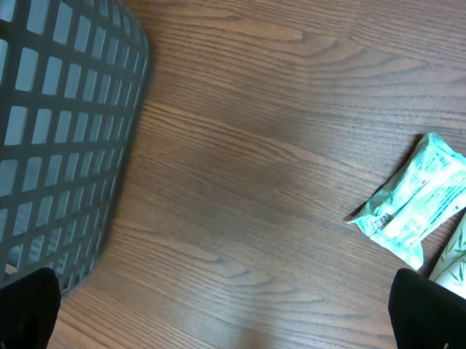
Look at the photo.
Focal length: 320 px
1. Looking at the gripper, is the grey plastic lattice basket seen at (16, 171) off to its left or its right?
Left.
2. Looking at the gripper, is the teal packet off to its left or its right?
Right.
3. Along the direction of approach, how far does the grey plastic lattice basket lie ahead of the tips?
About 121 millimetres, forward only.
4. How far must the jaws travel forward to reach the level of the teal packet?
I'd say 201 millimetres.
